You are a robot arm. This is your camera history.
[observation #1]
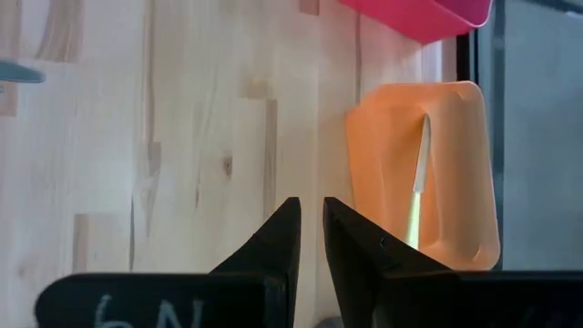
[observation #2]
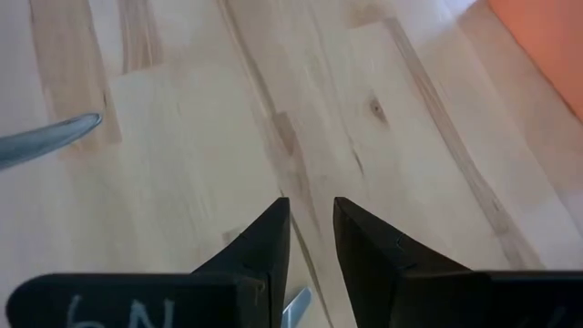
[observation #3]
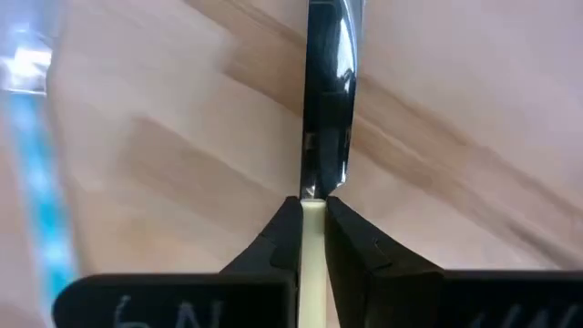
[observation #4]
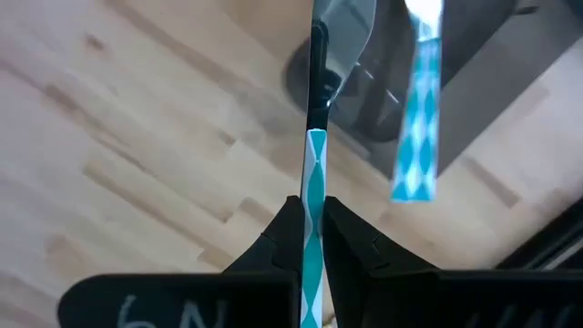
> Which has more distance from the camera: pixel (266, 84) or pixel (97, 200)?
pixel (97, 200)
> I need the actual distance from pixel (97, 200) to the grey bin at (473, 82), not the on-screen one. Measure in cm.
40.4
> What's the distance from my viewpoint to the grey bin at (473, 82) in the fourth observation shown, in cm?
27.3
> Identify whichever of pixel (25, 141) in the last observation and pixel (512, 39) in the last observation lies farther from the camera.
pixel (25, 141) in the last observation
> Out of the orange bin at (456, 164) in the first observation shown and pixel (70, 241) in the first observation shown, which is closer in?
pixel (70, 241) in the first observation shown
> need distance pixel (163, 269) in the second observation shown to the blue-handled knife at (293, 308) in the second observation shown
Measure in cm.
8.2
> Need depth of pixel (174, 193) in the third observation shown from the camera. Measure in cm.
12.8
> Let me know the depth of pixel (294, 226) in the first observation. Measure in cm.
8.1
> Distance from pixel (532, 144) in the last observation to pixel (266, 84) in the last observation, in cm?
27.3
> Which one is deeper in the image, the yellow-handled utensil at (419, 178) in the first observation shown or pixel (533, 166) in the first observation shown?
pixel (533, 166) in the first observation shown
